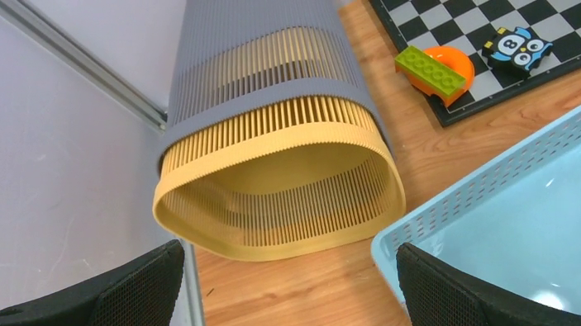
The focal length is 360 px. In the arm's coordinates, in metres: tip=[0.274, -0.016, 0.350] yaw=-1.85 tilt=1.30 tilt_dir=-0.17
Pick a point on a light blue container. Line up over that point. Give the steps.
Light blue container: pixel (554, 214)
Where the gripper would land: (394, 319)
Error right in the image ~ 0.182 m
Error up in the image ~ 0.100 m
Image right, in the arm's axes = (cos(yaw), sin(yaw)) = (cos(-1.85), sin(-1.85)) = (-0.276, -0.961)
Image up, in the arm's axes = (-sin(yaw), cos(yaw)) = (0.961, -0.276)
Move = error right * image right + error up * image up = 0.182 * (-0.276, -0.961) + 0.100 * (0.961, -0.276) = (0.046, -0.203) m
Target = tip + move = (0.274, -0.016) + (0.046, -0.203) = (0.320, -0.219) m
Length of the move = sqrt(0.046**2 + (-0.203)**2) = 0.208 m
Already lined up (within 0.02 m)? 0.208 >= 0.02, so no
